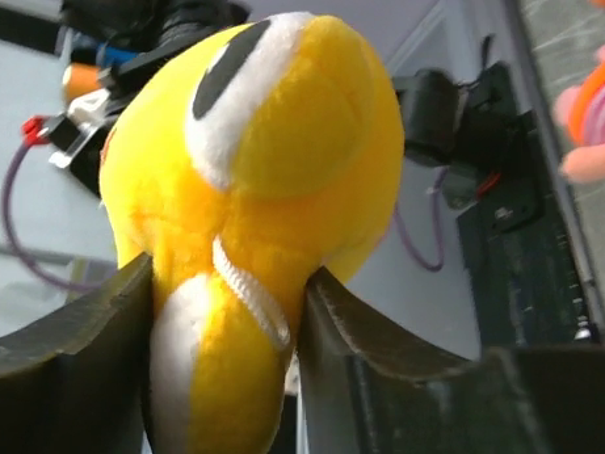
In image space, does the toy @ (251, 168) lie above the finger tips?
Yes

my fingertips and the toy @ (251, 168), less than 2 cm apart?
No

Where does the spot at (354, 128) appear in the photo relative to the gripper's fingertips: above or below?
Above

